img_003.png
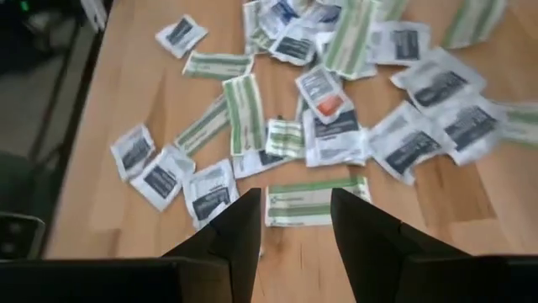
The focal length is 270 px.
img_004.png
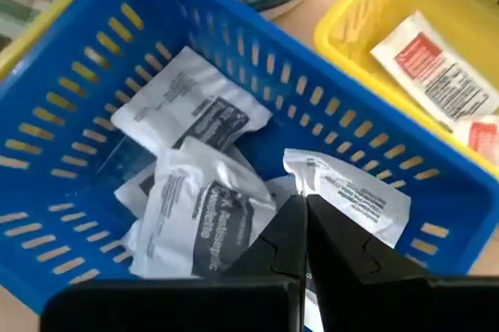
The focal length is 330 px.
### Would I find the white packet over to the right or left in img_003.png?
left

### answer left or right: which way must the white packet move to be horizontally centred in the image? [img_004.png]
left

